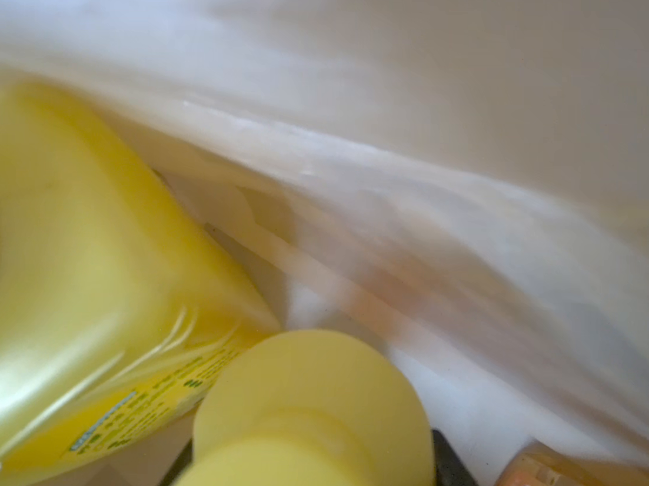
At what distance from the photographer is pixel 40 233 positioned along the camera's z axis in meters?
0.071

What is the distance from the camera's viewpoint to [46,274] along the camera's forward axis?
7.0cm

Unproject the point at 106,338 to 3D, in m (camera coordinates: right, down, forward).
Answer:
(-0.042, 0.017, 0.075)

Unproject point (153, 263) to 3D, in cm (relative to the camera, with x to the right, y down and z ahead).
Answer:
(-3.5, 0.4, 8.0)

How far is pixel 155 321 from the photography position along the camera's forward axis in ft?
0.266

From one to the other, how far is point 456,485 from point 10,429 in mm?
82

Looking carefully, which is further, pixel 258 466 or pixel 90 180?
pixel 90 180

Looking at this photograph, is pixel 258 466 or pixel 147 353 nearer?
pixel 258 466

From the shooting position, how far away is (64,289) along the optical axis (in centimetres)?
7.2

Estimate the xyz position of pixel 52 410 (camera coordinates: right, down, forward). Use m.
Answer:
(-0.052, 0.030, 0.075)

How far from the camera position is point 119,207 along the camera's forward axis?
0.260ft

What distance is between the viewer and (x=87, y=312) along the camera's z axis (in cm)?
7.4

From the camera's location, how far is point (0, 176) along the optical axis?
0.070 metres

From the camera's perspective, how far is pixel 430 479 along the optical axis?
72 mm

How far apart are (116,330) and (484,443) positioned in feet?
0.864

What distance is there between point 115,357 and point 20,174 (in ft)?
0.120

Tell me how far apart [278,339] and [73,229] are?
4.4 centimetres

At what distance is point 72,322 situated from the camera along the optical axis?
0.238ft
